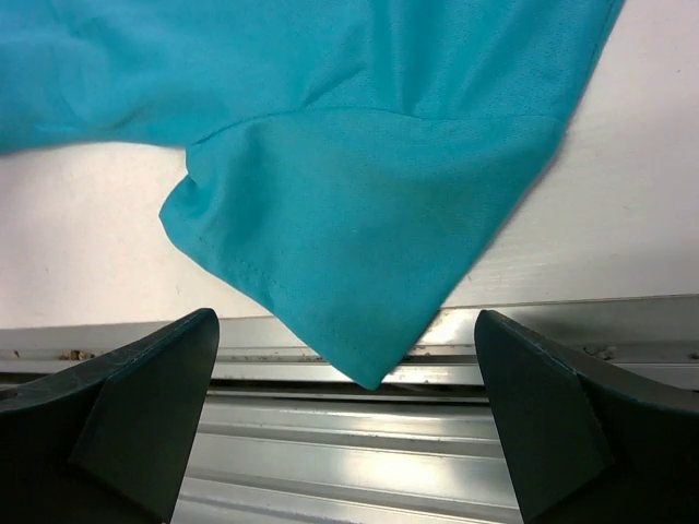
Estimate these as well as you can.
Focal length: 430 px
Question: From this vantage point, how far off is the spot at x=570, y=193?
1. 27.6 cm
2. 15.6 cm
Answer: 2

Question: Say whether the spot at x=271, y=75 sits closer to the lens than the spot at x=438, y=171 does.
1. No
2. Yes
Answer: 1

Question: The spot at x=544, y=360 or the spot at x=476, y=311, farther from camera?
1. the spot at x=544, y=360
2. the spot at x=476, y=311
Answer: 2

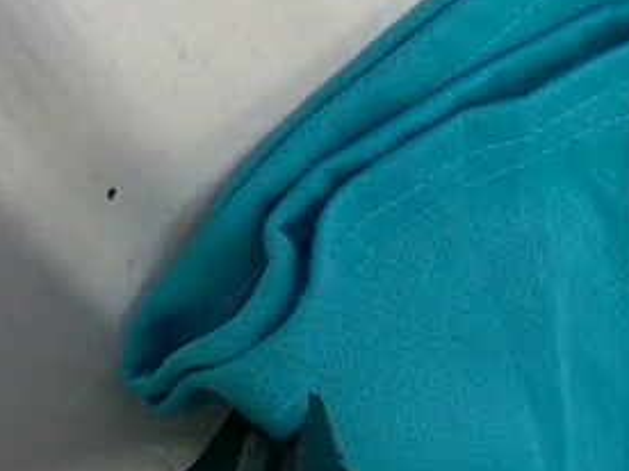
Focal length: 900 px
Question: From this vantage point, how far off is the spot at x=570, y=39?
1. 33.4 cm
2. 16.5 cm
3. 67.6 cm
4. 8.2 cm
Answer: 2

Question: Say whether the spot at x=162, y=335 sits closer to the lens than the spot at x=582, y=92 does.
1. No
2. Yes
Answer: 2

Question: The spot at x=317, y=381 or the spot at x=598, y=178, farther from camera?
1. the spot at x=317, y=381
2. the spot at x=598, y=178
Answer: 2

